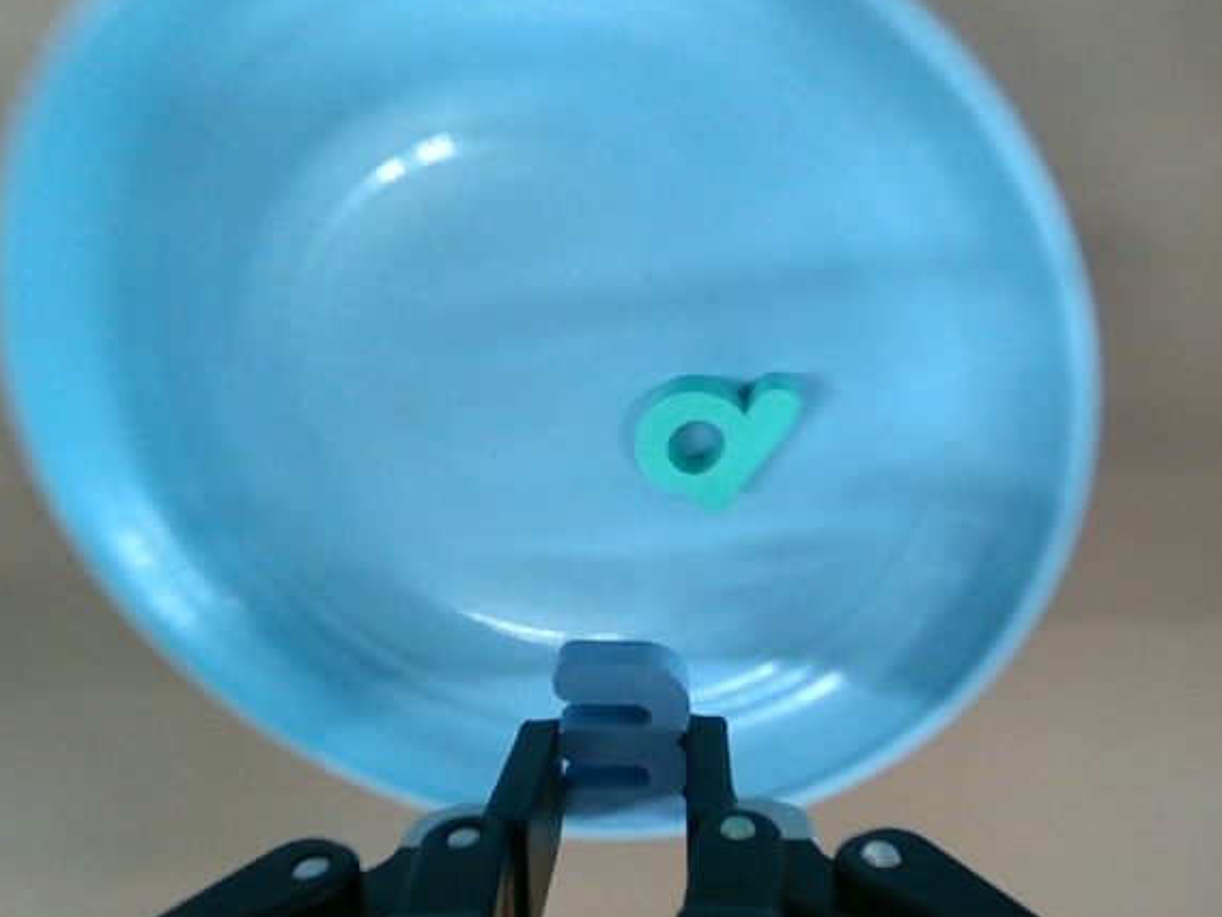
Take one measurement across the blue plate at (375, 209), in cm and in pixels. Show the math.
Real size ≈ 19.2 cm
Edges: (1, 363), (1093, 363)
Size in pixels = 1093 − 1 = 1092 px
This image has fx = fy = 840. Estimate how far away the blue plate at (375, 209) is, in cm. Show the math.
Depth = focal length × real size ÷ size in pixels = 840 × 19.2 ÷ 1092 = 14.8 cm
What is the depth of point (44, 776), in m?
0.25
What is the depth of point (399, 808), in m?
0.24
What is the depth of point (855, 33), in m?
0.12
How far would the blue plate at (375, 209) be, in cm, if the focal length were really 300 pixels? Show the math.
Depth = focal length × real size ÷ size in pixels = 300 × 19.2 ÷ 1092 = 5.3 cm
